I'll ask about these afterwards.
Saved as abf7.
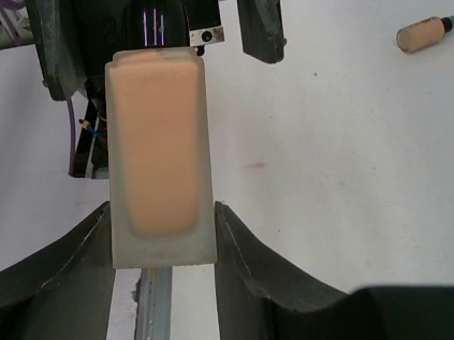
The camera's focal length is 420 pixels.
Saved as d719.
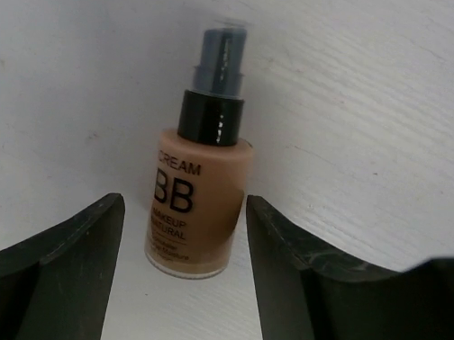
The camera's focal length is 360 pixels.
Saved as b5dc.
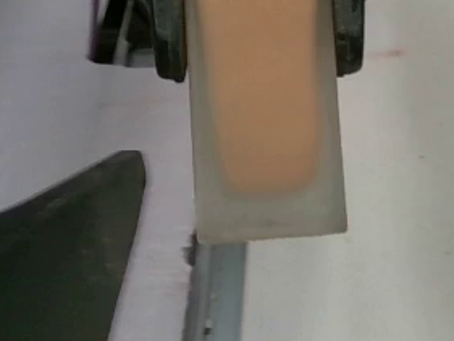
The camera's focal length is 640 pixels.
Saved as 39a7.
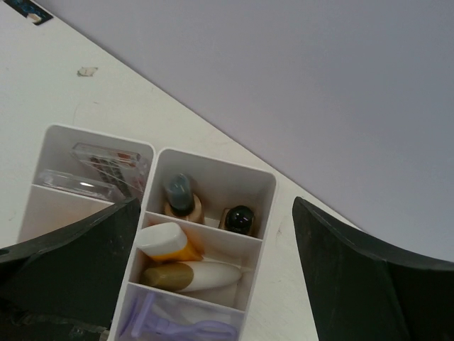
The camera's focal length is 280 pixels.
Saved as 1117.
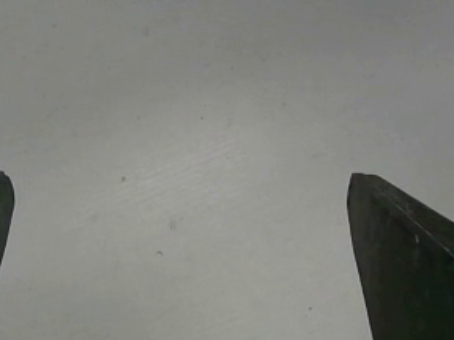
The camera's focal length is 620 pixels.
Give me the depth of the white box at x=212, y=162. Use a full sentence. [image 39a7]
The camera sees the white box at x=212, y=162 at a depth of 218mm.
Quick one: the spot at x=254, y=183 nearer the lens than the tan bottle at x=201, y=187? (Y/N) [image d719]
N
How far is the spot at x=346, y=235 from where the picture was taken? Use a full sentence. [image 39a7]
From the lens, the spot at x=346, y=235 is about 94mm away.
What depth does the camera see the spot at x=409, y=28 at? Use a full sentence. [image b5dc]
The distance from the camera to the spot at x=409, y=28 is 498mm.
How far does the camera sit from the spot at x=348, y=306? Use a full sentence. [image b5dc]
The depth of the spot at x=348, y=306 is 405mm.
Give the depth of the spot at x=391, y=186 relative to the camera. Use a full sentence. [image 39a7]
The spot at x=391, y=186 appears at a camera distance of 261mm.
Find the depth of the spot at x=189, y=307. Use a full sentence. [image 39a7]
The camera's distance to the spot at x=189, y=307 comes out to 213mm.
